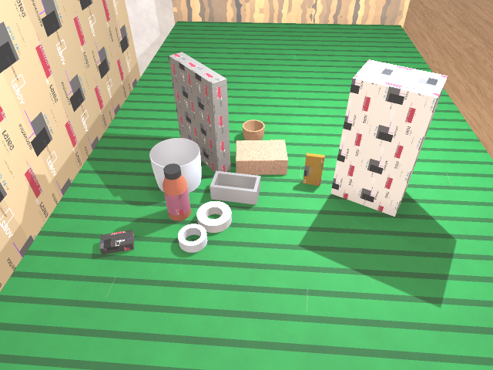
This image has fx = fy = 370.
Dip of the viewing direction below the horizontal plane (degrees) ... 41
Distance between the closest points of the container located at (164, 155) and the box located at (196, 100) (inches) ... 1.0
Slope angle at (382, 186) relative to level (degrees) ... 90
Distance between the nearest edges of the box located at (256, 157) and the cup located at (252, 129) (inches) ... 1.4
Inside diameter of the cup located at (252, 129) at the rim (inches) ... 1.8
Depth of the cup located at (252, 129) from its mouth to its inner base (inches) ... 1.4
